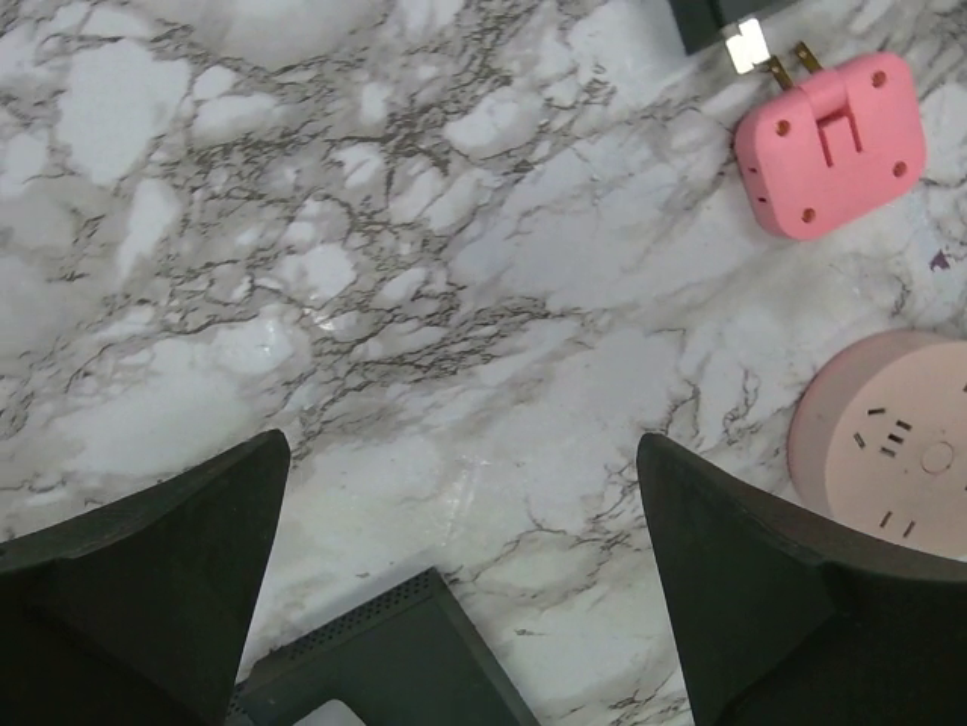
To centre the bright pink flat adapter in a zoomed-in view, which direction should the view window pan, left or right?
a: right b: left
a
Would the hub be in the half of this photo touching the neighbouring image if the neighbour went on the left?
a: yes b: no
b
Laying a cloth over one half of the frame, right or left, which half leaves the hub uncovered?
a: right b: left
b
